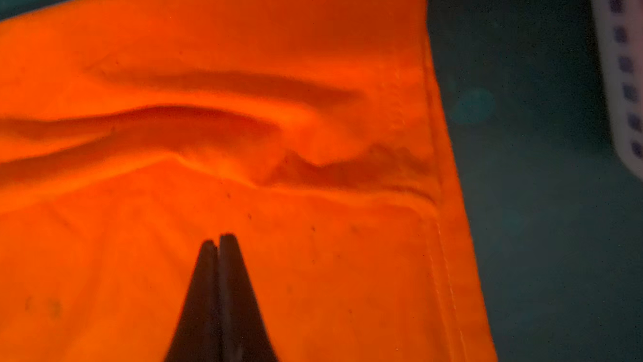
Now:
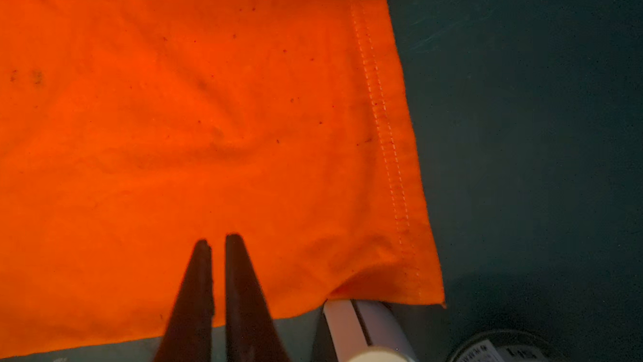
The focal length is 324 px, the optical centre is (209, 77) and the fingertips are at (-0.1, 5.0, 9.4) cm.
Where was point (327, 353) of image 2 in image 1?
out of view
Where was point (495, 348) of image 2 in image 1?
out of view
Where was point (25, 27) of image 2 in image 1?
[43, 252]
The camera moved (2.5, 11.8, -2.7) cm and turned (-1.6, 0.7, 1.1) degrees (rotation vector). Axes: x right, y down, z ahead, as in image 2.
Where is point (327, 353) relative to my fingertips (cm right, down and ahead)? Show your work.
In image 1: out of view, so can't triangulate
Depth ≈ 18.8 cm
Right of the camera ≈ 6.8 cm
Down from the camera ≈ 15.0 cm
Offset = (right, down, depth) - fingertips = (6.8, 15.0, 18.8) - (-0.1, 5.0, 9.4) = (6.9, 10.0, 9.4) cm
Between the fingers? no
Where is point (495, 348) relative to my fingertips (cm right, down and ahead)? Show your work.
In image 1: out of view, so can't triangulate
Depth ≈ 18.5 cm
Right of the camera ≈ 16.3 cm
Down from the camera ≈ 14.6 cm
Offset = (right, down, depth) - fingertips = (16.3, 14.6, 18.5) - (-0.1, 5.0, 9.4) = (16.4, 9.6, 9.1) cm
Between the fingers? no
